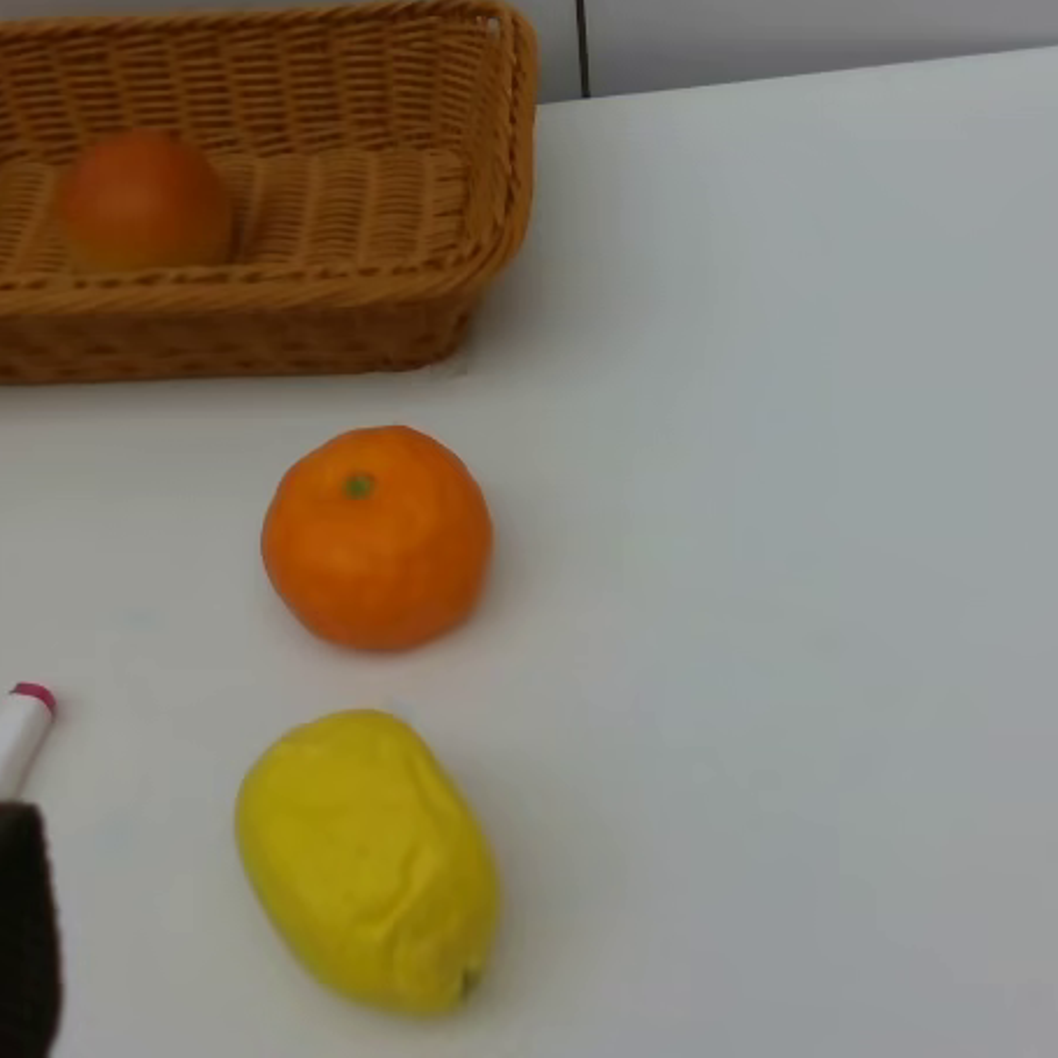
Query: the orange broader than 3 cm
Yes or no?
Result: yes
Query: Straight-line distance, the tan basket at (498, 105) to the lemon at (368, 856)? Use a full sentence.
Result: In the real scene, the tan basket and the lemon are separated by 33.5 cm, point to point.
Query: Estimate the distance between the camera and the tan basket. Use a full sentence.
Result: In this image, the depth of the tan basket is roughly 56.9 cm.
